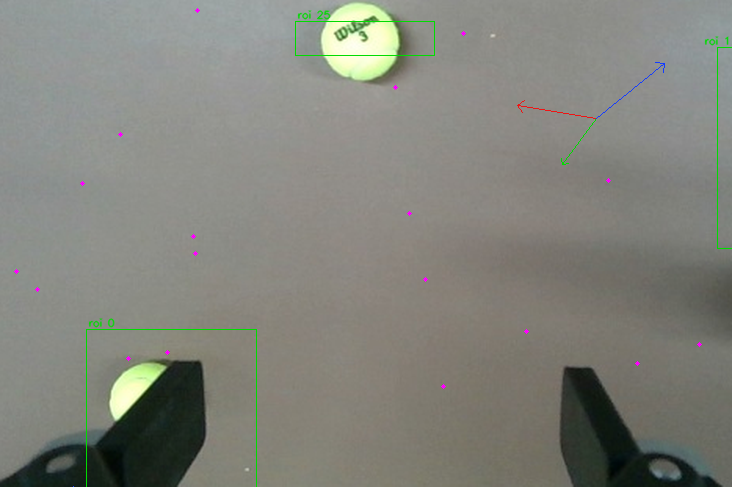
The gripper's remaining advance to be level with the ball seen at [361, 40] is 36.7 centimeters.
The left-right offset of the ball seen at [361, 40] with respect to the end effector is 4.2 centimeters to the left.
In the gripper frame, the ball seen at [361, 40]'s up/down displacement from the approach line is 14.2 centimeters up.
